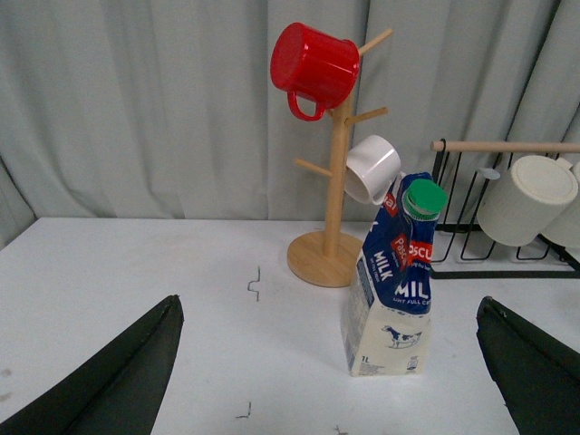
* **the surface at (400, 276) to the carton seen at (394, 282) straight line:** 0.008 metres
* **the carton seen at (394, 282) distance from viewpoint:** 0.286 metres
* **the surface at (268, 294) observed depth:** 0.476 metres
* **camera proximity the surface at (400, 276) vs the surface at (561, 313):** The surface at (400, 276)
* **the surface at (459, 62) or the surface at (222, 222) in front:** The surface at (459, 62)
